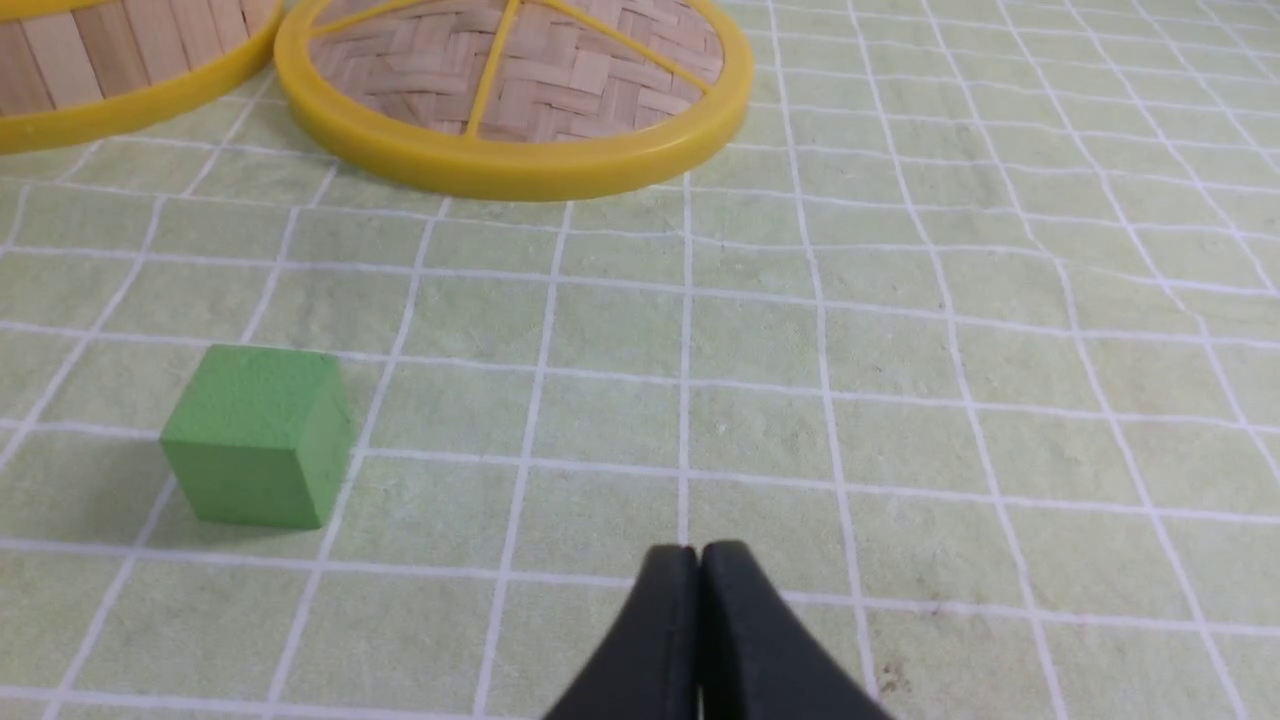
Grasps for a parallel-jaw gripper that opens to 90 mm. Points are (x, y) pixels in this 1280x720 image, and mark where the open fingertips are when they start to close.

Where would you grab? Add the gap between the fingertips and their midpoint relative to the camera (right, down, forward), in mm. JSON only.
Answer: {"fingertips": [[155, 447], [391, 471]], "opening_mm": 66, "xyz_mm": [-108, 23, 255]}

